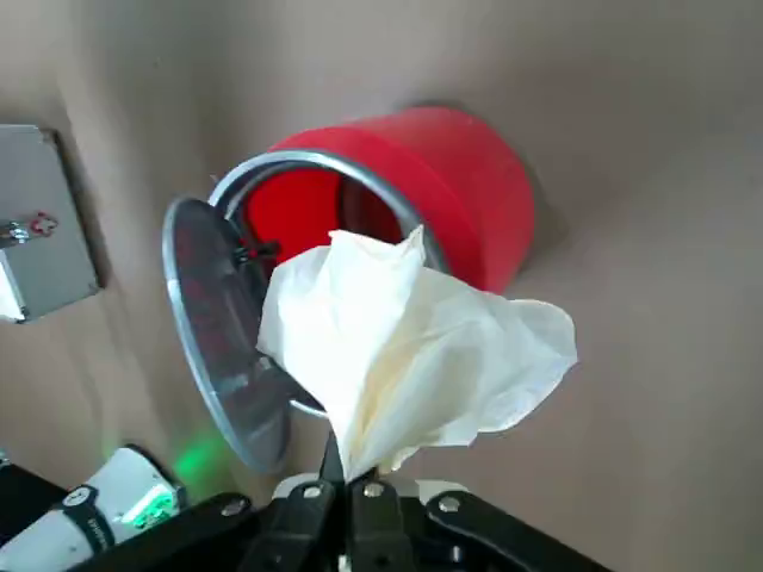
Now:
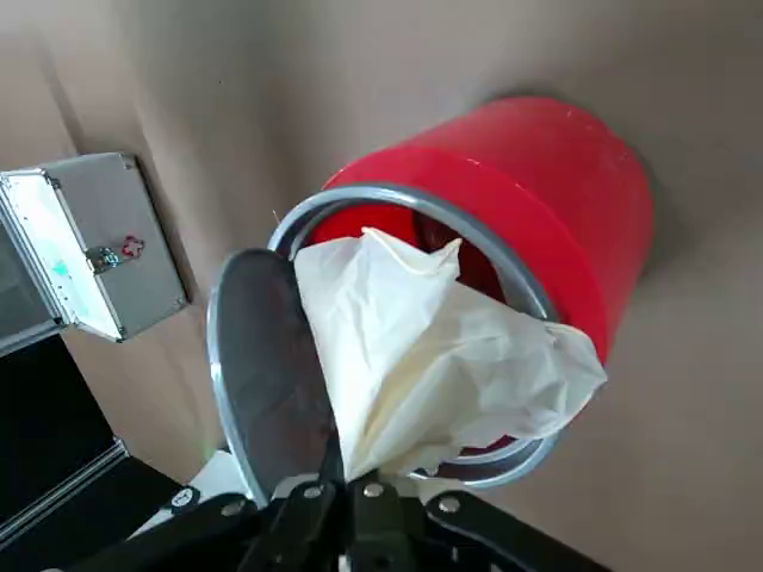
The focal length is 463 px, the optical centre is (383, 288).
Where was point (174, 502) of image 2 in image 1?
[66, 502]
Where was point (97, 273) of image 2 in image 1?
[1, 247]
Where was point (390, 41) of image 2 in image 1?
[325, 47]
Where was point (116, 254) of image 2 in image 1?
[24, 229]
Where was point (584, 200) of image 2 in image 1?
[475, 183]
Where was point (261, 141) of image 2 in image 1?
[195, 127]
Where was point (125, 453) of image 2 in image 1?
[4, 461]
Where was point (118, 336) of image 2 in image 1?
[19, 317]
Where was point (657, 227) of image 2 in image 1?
[538, 224]
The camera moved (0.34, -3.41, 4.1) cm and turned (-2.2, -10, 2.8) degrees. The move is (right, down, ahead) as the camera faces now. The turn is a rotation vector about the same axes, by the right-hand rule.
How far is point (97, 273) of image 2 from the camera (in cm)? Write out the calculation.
In image 1: (1, 247)
Lens distortion: small
Without the rotation = (1, 247) rotated by (2.2, 10, -2.8) degrees = (118, 250)
Shift in y = 250 - 273 = -23 px
Pixels from centre = 250 - 288 = -38 px
Depth = (focal length * move down - pixels from centre * move ahead) / shift = (463 * (-3.41) - (-38) * 4.1) / (-23) = (-1578.83 - (-155.8)) / (-23) = -1423.03 / (-23) = 61.9 cm
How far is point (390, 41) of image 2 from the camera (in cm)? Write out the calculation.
In image 1: (325, 47)
Lens distortion: small
Without the rotation = (325, 47) rotated by (2.2, 10, -2.8) degrees = (393, 27)
Shift in y = 27 - 41 = -14 px
Pixels from centre = 27 - 288 = -261 px
Depth = (focal length * move down - pixels from centre * move ahead) / shift = (463 * (-3.41) - (-261) * 4.1) / (-14) = (-1578.83 - (-1070.1)) / (-14) = -508.73 / (-14) = 36.3 cm
